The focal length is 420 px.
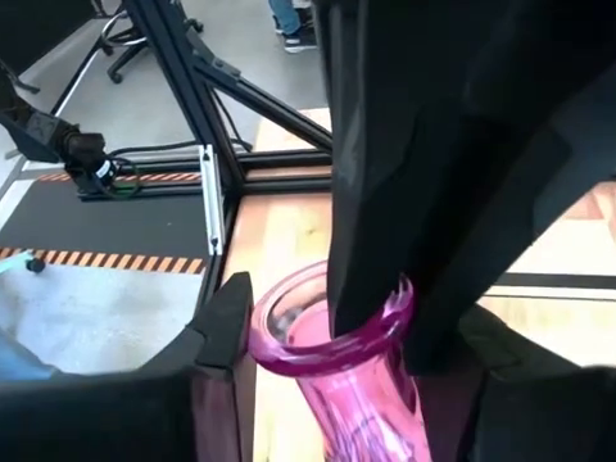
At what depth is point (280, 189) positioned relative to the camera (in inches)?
24.30

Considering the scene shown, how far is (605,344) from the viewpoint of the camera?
0.424m

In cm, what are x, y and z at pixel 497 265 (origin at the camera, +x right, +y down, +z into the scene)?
(3.1, 0.6, 7.0)

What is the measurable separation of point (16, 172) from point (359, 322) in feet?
7.925

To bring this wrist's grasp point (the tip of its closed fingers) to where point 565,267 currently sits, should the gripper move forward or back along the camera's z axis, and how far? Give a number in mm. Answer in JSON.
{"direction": "forward", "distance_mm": 376}

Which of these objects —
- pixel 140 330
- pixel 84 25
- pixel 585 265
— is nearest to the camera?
pixel 585 265

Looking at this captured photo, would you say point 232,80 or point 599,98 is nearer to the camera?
point 599,98

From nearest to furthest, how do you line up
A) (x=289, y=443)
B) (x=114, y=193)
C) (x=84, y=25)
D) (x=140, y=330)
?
(x=289, y=443) → (x=114, y=193) → (x=140, y=330) → (x=84, y=25)

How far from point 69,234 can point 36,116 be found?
53.15 inches

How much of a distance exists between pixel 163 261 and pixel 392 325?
1.580 meters

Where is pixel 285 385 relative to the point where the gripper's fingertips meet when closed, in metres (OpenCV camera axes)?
(-0.029, 0.153, 0.350)

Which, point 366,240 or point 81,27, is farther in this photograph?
point 81,27

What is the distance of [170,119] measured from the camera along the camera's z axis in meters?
1.978

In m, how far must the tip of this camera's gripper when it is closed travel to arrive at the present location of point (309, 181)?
0.506

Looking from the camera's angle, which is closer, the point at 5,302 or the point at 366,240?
the point at 366,240

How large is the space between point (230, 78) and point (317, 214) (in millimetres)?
219

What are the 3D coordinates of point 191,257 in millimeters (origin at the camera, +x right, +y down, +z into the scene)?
(-436, 98, 1533)

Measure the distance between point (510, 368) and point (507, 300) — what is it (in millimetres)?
448

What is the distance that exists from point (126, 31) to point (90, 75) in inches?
13.30

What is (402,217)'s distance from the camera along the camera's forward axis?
6.6cm

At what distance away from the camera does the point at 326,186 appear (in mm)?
602

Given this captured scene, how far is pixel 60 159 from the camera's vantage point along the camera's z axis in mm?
588

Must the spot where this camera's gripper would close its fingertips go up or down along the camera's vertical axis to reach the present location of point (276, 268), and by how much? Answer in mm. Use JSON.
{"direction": "down", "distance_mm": 32}

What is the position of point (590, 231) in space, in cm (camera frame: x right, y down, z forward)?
(33.3, 0.1, 50.7)

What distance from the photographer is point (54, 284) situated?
156.9 cm

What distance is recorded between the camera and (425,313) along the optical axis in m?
0.077

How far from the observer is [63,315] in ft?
4.856
